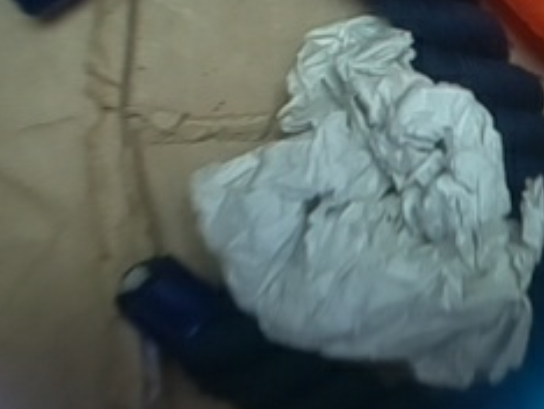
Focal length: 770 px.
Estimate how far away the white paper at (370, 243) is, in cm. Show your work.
Actual size ≈ 4.7 cm
Opposite edges: (277, 340), (490, 119)
Size in pixels = sqrt((490 - 277)^2 + (340 - 119)^2) = 307 px
Distance = focal length * actual size / size in pixels = 770 * 4.7 / 307 = 11.8 cm
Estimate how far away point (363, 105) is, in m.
0.120
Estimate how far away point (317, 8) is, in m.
0.145
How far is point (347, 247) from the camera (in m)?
0.113
